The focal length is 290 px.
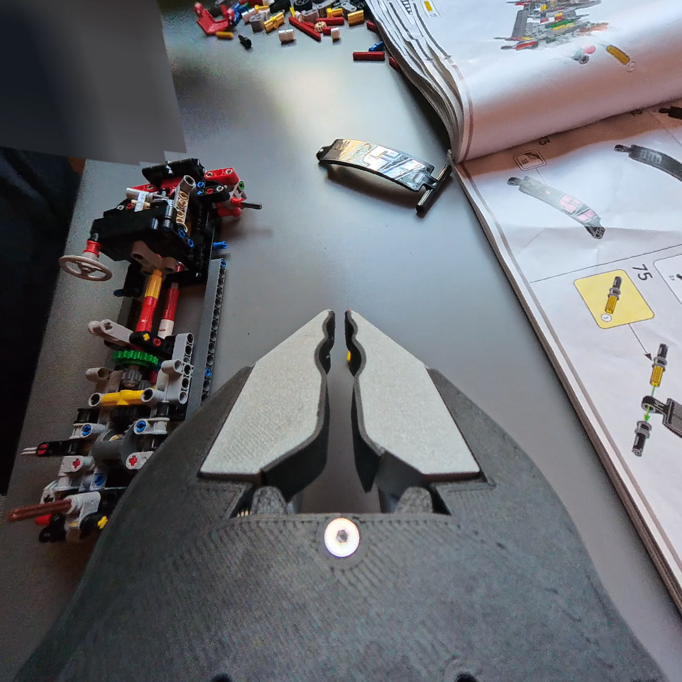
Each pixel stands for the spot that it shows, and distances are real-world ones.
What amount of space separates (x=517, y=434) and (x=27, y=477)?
0.929ft

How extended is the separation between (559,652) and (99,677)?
6.0cm

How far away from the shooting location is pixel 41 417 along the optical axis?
0.624 ft

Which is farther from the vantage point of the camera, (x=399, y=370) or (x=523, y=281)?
(x=523, y=281)

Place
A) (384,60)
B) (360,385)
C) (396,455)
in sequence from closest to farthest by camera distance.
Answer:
1. (396,455)
2. (360,385)
3. (384,60)

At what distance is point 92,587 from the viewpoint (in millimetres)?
47

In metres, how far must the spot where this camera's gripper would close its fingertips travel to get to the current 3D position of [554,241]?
0.134

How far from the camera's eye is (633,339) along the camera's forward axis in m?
0.142

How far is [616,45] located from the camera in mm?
161

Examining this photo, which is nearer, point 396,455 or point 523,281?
point 396,455

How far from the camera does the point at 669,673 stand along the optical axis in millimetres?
104

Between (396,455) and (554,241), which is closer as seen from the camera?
(396,455)

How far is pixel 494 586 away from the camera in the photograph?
0.145 feet

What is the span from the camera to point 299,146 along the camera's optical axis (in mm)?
243

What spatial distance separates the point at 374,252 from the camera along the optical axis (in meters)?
0.192

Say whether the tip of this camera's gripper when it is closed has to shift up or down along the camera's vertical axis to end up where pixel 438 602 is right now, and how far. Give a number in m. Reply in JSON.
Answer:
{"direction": "down", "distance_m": 0.053}

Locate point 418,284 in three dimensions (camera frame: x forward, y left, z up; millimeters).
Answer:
(178, -48, 35)

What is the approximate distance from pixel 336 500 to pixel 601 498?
118mm

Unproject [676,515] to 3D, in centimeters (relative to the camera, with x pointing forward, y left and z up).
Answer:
(11.5, -13.5, -7.0)

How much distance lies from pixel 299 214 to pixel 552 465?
0.217 meters

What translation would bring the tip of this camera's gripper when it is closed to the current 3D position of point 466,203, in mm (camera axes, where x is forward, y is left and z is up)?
(41, -86, 79)

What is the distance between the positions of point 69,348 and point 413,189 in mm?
269

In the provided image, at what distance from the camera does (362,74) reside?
0.866 feet

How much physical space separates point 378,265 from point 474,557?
0.165 meters

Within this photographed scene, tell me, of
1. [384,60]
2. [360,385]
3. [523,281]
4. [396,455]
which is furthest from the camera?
[384,60]

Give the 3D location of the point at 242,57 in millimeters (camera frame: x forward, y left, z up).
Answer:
(312, 108, 310)

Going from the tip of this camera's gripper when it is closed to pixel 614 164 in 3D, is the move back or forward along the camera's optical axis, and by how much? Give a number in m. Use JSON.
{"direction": "forward", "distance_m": 0.026}
